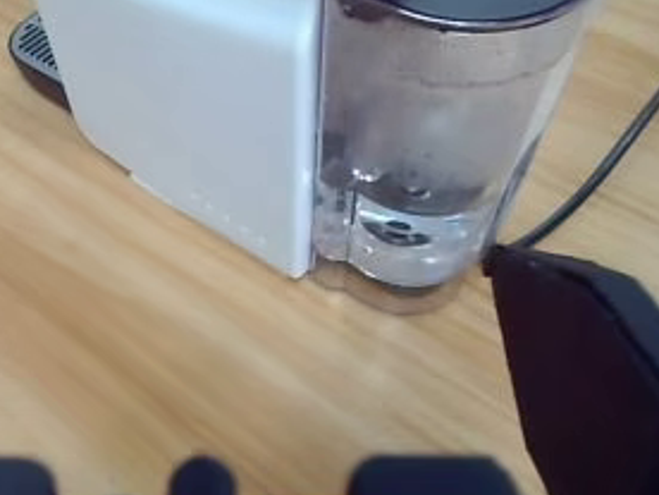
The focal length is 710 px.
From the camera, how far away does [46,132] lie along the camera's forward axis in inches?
16.85

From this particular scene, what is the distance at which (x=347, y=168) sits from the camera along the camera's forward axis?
0.29 meters

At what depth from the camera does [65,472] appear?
29.7 cm

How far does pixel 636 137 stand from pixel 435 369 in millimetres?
190

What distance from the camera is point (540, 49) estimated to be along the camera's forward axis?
0.24m

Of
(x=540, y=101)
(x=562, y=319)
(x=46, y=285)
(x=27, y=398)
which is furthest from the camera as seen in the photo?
(x=46, y=285)

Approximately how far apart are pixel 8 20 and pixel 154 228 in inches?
9.17

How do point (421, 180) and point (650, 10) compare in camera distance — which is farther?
point (650, 10)

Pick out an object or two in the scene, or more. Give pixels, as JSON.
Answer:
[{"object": "clear water tank", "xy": [457, 70]}]

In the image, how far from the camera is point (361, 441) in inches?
12.44

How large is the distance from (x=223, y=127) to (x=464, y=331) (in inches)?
5.91

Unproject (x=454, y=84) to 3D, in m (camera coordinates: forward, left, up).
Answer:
(0.243, -0.039, 0.052)

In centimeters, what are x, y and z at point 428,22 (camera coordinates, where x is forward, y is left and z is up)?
(22.5, -2.9, 6.7)

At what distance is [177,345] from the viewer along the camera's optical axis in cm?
34.0

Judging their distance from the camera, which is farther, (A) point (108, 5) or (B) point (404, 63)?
(A) point (108, 5)

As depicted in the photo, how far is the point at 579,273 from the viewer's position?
10.2cm

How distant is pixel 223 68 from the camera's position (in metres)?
0.29

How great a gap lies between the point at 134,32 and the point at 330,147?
10.3 centimetres
